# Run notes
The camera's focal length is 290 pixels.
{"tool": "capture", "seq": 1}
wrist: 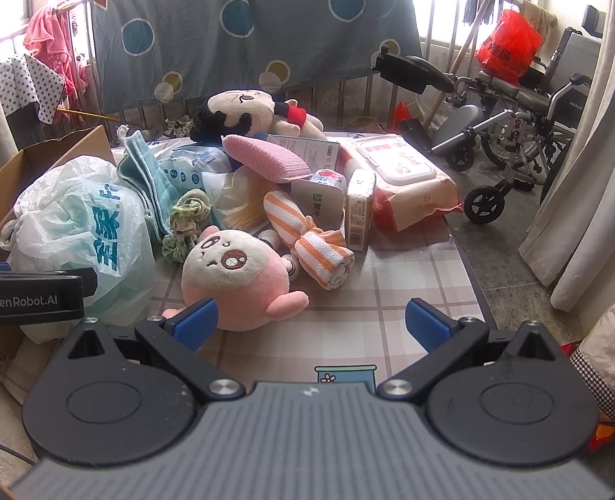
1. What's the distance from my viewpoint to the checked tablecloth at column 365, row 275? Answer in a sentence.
The z-distance from the camera to the checked tablecloth at column 365, row 275 is 31.8 centimeters.
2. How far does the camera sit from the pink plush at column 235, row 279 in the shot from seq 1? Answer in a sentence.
The pink plush at column 235, row 279 in the shot from seq 1 sits 20.7 centimeters from the camera.
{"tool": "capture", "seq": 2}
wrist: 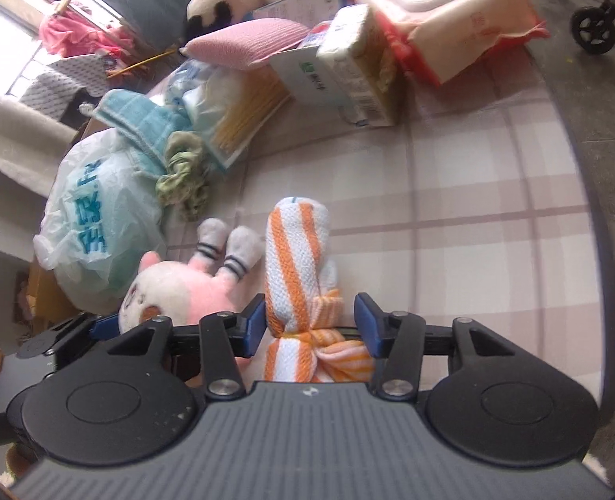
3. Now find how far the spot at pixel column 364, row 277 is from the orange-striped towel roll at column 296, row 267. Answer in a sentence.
The segment joining the orange-striped towel roll at column 296, row 267 and the spot at pixel column 364, row 277 has a length of 7.2 centimeters.
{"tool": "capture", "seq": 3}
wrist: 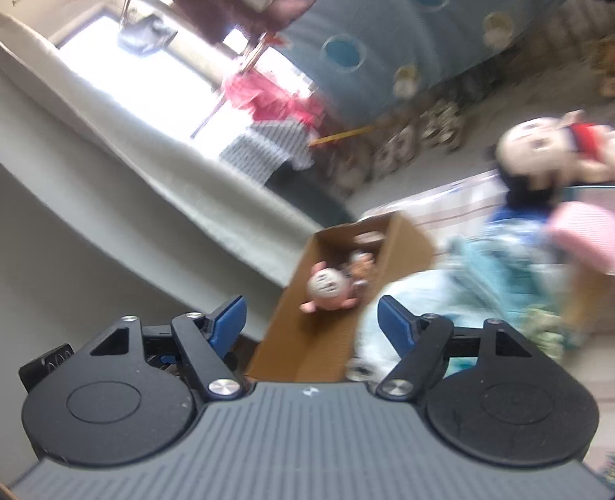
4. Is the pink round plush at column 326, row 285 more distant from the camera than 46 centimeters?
Yes.
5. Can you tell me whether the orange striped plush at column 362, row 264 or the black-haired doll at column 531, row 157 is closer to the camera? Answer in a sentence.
Between the orange striped plush at column 362, row 264 and the black-haired doll at column 531, row 157, the one closer to the camera is the black-haired doll.
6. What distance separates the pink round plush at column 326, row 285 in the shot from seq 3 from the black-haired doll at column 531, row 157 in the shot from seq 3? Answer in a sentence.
The distance of the pink round plush at column 326, row 285 in the shot from seq 3 from the black-haired doll at column 531, row 157 in the shot from seq 3 is about 48.3 centimeters.
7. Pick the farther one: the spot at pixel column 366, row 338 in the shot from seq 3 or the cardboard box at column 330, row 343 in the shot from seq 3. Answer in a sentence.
Of the spot at pixel column 366, row 338 in the shot from seq 3 and the cardboard box at column 330, row 343 in the shot from seq 3, the one farther from the camera is the cardboard box at column 330, row 343 in the shot from seq 3.
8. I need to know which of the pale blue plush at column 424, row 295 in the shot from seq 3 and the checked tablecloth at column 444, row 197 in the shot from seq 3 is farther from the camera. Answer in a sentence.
Between the checked tablecloth at column 444, row 197 in the shot from seq 3 and the pale blue plush at column 424, row 295 in the shot from seq 3, the one that lies farther from the camera is the checked tablecloth.
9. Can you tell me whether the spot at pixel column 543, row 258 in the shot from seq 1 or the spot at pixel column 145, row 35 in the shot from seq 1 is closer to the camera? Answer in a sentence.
Between the spot at pixel column 543, row 258 in the shot from seq 1 and the spot at pixel column 145, row 35 in the shot from seq 1, the one that comes first in depth is the spot at pixel column 543, row 258 in the shot from seq 1.
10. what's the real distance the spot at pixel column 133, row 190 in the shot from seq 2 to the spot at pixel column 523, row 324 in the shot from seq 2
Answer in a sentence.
A straight line from the spot at pixel column 133, row 190 in the shot from seq 2 to the spot at pixel column 523, row 324 in the shot from seq 2 would be 32.1 centimeters long.
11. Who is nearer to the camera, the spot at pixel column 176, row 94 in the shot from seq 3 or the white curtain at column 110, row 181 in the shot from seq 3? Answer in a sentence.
For the spot at pixel column 176, row 94 in the shot from seq 3 versus the white curtain at column 110, row 181 in the shot from seq 3, closer to the camera is the white curtain at column 110, row 181 in the shot from seq 3.
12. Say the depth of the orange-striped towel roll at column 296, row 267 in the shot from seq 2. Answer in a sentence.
Relative to the camera, the orange-striped towel roll at column 296, row 267 in the shot from seq 2 sits at a depth of 13.4 centimeters.
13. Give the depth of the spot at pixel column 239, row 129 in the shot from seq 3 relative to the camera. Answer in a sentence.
The spot at pixel column 239, row 129 in the shot from seq 3 is at a depth of 132.0 centimeters.
